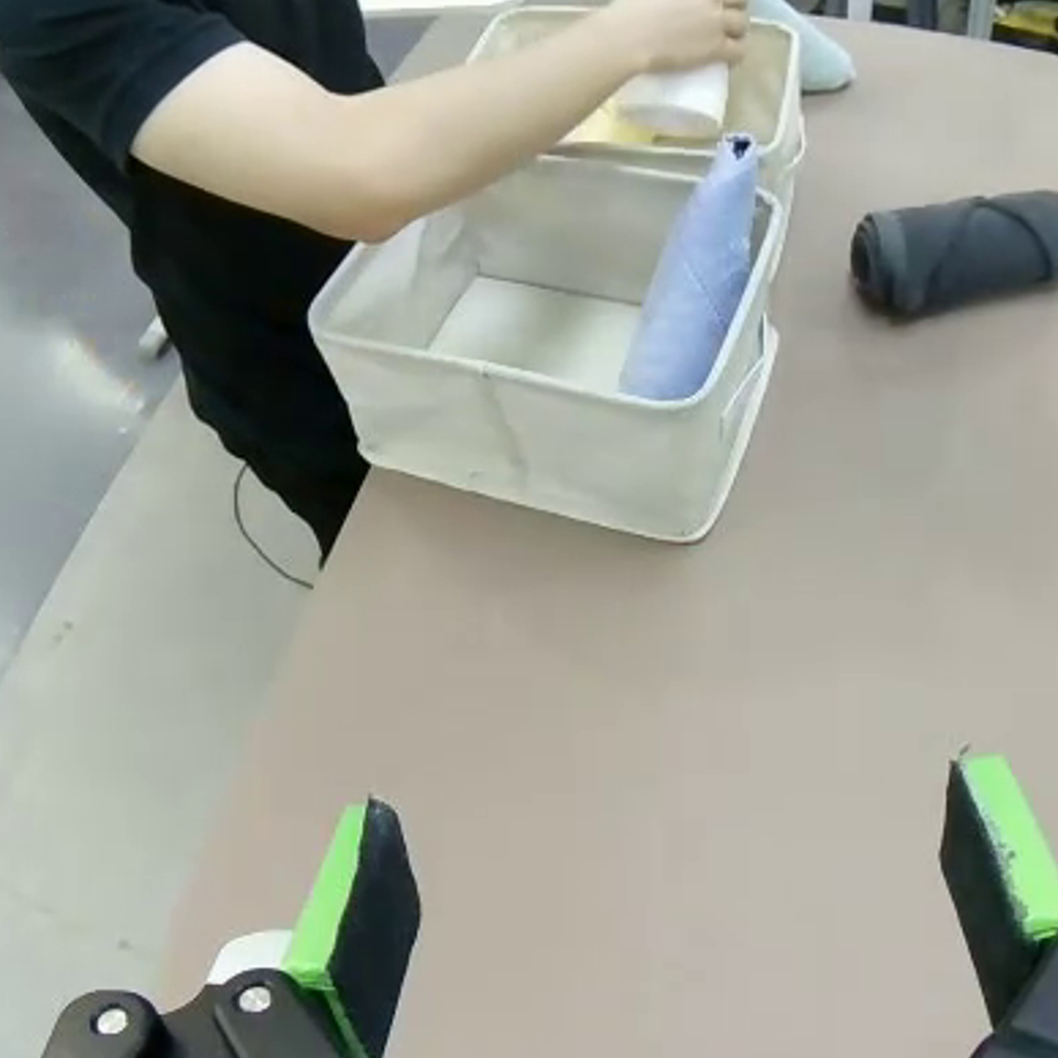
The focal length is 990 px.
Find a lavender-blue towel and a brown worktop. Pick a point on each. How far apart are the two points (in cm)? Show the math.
Lavender-blue towel: pixel (691, 274), depth: about 63.1 cm
Brown worktop: pixel (606, 677), depth: about 62.7 cm
Gap across the image: about 26.8 cm
Depth gap = 63.1 - 62.7 = 0.4 cm
Straight-line distance = sqrt(gap across the image^2 + depth gap^2) = sqrt(26.8^2 + 0.4^2) = 26.8 cm
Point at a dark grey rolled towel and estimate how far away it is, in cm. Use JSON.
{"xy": [963, 246], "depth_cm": 72.4}
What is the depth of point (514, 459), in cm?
66.7
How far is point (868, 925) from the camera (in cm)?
52.3
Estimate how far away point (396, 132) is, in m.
0.56
